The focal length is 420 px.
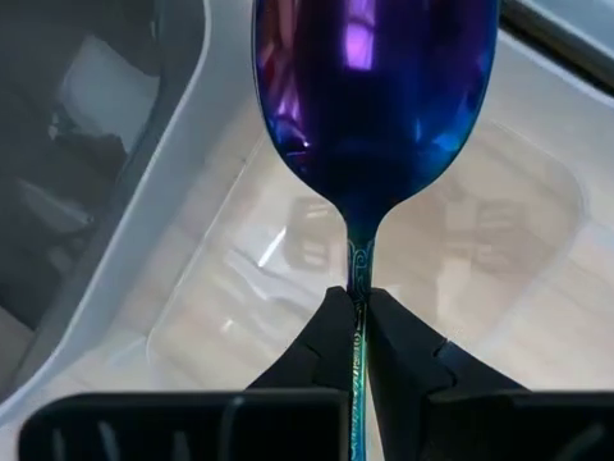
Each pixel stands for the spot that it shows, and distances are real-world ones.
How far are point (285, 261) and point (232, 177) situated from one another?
41 millimetres

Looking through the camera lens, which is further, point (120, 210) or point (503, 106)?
point (120, 210)

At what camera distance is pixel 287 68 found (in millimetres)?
85

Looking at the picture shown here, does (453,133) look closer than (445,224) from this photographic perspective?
Yes

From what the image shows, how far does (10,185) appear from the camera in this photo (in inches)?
7.70

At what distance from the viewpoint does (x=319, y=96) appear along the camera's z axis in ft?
0.277

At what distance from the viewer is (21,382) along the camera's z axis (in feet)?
0.707

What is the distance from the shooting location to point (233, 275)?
180 mm

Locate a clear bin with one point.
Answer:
(532, 231)

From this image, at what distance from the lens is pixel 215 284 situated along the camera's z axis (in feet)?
0.599

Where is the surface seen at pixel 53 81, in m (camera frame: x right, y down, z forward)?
(-0.109, -0.064, 0.182)

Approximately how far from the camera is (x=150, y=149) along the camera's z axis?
17.8cm

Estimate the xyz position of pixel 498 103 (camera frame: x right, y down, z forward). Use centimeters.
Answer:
(6.9, -4.6, 14.6)

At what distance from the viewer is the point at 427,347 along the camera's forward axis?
0.072 metres

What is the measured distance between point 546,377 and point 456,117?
126 millimetres

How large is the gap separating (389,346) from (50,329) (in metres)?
0.190

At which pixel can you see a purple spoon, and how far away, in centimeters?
(365, 88), 8.3 centimeters

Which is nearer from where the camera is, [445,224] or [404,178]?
[404,178]

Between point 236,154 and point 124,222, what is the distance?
2.38 inches
